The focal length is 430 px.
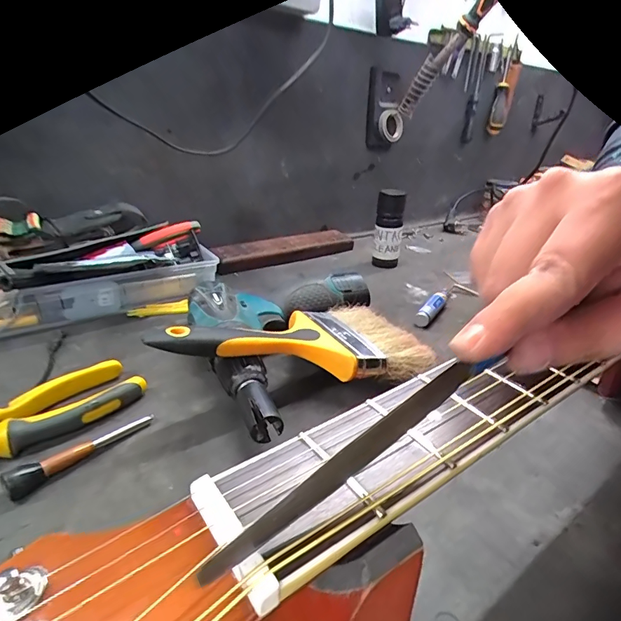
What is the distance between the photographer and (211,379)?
0.369 metres

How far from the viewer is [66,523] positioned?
0.236 metres

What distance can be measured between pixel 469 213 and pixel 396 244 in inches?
16.64

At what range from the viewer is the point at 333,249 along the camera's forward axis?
0.702 meters

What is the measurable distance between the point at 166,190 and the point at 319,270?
0.242 metres

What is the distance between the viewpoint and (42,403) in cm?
31.7

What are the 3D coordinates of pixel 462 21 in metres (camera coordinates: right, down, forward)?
(0.206, -0.391, 0.577)

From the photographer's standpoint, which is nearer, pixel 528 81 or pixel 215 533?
pixel 215 533

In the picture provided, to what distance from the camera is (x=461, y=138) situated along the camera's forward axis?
856 millimetres

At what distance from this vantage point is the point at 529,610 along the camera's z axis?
0.209 metres

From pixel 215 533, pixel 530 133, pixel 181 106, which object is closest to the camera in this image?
pixel 215 533

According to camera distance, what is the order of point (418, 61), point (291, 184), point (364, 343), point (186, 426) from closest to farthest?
point (186, 426), point (364, 343), point (291, 184), point (418, 61)

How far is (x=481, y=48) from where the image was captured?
78.7cm

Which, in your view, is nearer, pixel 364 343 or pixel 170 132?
pixel 364 343

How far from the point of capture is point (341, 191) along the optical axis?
0.734 meters

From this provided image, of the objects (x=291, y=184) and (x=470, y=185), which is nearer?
(x=291, y=184)

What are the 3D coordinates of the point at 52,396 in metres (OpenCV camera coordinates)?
(-0.195, 0.065, 0.323)

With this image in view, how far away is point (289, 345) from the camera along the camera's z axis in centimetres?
33.8

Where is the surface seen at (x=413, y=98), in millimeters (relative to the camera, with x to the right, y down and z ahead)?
(161, -332, 668)

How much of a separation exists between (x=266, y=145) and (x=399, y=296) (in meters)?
0.276

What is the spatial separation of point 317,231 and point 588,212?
0.581 metres

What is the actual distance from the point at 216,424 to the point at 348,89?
559 millimetres

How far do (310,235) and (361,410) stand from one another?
1.805 feet
